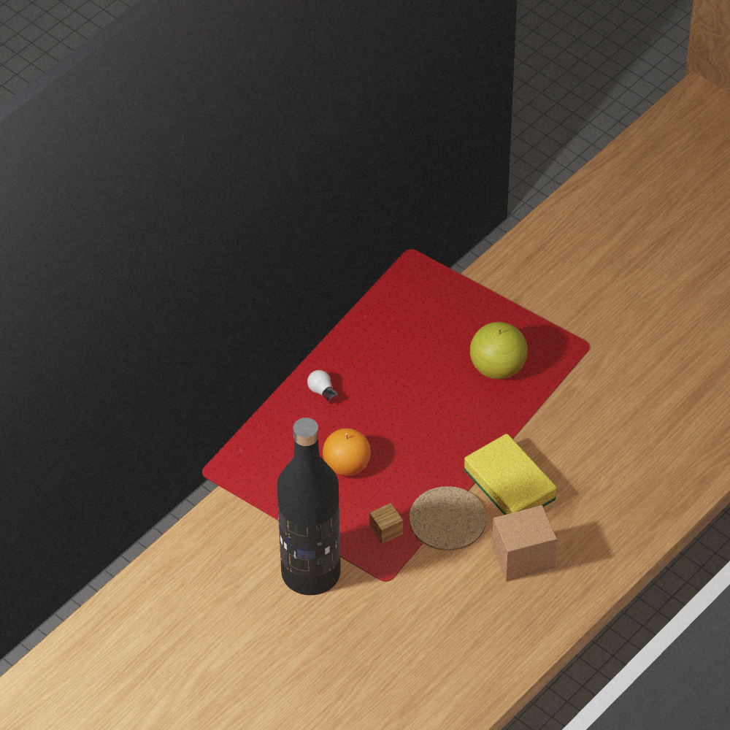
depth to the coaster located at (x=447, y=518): 12.8 ft
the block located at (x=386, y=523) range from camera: 12.7 ft
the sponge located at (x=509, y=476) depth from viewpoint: 12.8 ft
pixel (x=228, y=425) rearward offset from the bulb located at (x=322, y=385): 2.1 ft
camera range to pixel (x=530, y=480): 12.8 ft
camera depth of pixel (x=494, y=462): 12.9 ft
